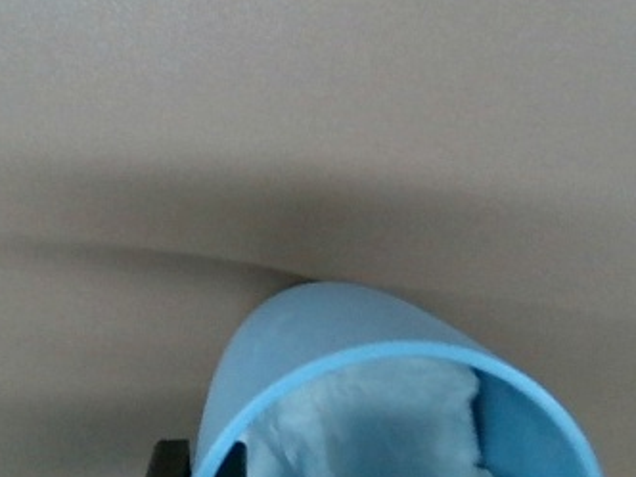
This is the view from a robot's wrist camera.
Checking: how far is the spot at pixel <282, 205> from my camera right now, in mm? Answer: Somewhere near 229 millimeters.
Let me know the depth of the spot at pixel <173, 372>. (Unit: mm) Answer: The camera is 238 millimeters from the spot at pixel <173, 372>.
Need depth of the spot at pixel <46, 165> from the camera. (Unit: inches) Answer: It's 8.5 inches away.
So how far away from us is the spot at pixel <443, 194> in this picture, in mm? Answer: Looks like 236 millimeters.
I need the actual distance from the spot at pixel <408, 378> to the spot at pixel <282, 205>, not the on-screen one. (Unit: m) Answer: Around 0.065 meters, point to point.
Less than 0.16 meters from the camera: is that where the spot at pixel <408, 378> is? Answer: Nope
